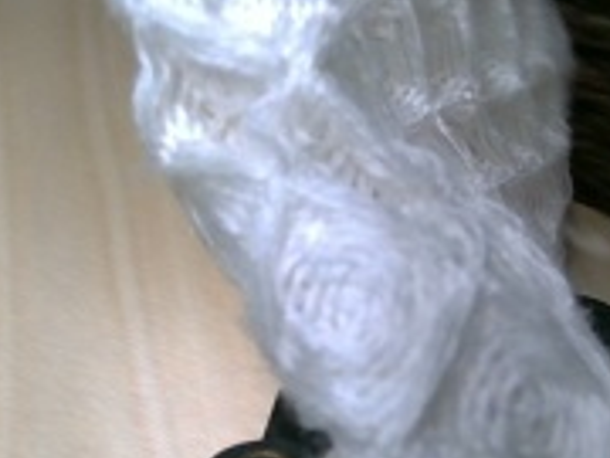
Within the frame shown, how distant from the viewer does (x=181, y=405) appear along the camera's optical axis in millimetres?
129

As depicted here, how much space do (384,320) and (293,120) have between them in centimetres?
2.6

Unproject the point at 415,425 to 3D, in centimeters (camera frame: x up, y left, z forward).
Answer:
(-1.7, -1.0, 6.3)

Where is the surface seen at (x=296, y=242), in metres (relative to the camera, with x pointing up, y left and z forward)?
(-0.002, 0.001, 0.078)

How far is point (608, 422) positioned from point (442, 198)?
0.091 ft

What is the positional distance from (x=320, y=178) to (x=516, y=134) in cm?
2.3

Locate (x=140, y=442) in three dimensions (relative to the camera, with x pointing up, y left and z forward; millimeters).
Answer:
(-36, 28, 126)

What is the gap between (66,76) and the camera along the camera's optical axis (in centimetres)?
17.8

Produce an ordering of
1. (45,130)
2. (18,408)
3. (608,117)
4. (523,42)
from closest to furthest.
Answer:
(523,42), (608,117), (18,408), (45,130)

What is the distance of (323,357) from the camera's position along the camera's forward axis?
0.07 metres

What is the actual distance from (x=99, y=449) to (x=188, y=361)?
21 mm

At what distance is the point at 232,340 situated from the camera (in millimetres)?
134

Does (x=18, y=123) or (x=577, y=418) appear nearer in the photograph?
(x=577, y=418)

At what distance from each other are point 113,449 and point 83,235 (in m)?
0.04

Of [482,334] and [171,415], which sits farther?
[171,415]

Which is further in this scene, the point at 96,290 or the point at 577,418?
the point at 96,290

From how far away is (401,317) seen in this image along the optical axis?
0.07 meters

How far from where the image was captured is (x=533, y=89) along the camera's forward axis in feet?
0.28

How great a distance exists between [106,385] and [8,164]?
5.8 cm

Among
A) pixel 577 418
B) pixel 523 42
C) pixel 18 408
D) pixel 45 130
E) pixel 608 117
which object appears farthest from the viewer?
pixel 45 130

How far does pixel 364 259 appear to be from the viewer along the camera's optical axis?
74 mm

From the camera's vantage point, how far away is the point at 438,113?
8.1 centimetres

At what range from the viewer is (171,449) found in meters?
0.12
